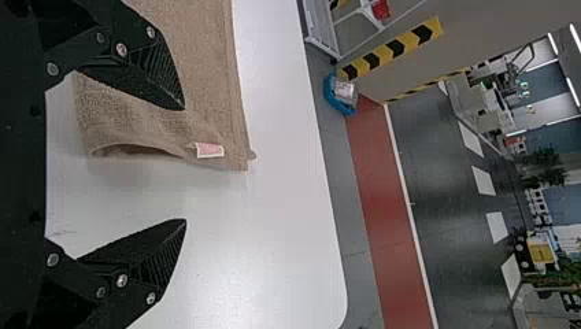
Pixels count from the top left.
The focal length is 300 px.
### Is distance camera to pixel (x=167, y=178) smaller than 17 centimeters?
no

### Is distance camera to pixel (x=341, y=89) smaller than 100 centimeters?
no

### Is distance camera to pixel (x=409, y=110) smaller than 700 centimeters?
yes

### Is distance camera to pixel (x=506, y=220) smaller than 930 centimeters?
yes

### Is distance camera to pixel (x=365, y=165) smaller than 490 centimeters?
yes

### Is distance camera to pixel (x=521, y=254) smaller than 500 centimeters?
no

